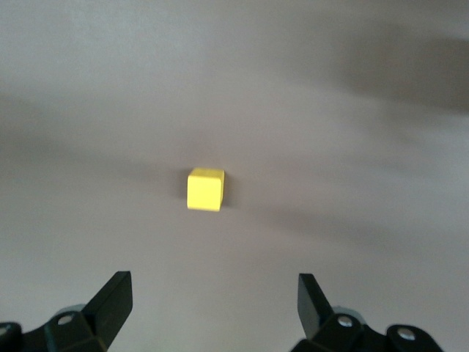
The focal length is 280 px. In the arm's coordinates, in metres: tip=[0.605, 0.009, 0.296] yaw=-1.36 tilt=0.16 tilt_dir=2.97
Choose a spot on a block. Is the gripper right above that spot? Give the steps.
Block: pixel (206, 182)
Where the gripper would land: (239, 164)
Offset right in the picture ≈ -0.045 m
Offset up in the picture ≈ -0.016 m
Picture right, in the arm's axes = (cos(yaw), sin(yaw)) = (cos(-1.36), sin(-1.36)) = (0.209, -0.978)
Picture up, in the arm's axes = (-sin(yaw), cos(yaw)) = (0.978, 0.209)
Move = offset right × picture right + offset up × picture up = -0.045 × (0.209, -0.978) + (-0.016) × (0.978, 0.209) = (-0.025, 0.041) m
Target = tip + move = (0.605, 0.009) + (-0.025, 0.041) = (0.580, 0.050) m
Length of the move = √((-0.025)² + 0.041²) = 0.048 m
Lined up (within 0.02 m)? 0.048 ≥ 0.02, so no
